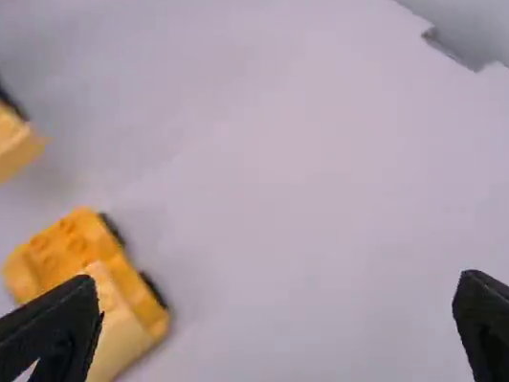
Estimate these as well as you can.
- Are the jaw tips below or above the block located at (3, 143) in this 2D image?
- below
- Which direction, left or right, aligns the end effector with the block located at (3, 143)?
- left
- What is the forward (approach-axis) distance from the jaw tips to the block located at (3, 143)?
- ~4.1in
